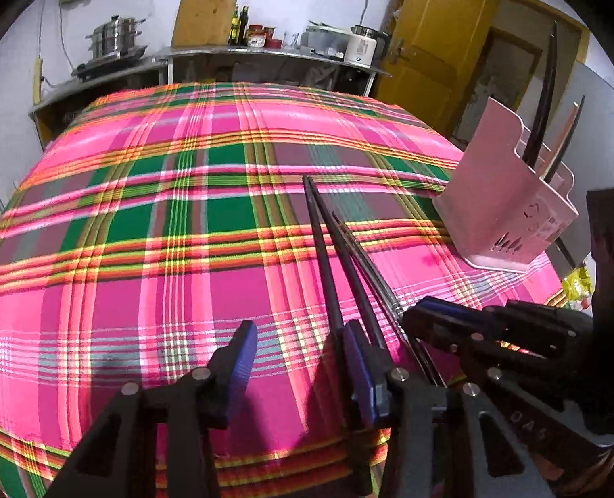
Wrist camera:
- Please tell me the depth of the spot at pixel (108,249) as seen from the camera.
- 129 millimeters
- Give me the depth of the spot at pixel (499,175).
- 158 millimeters
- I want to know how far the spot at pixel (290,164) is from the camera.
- 224 millimeters
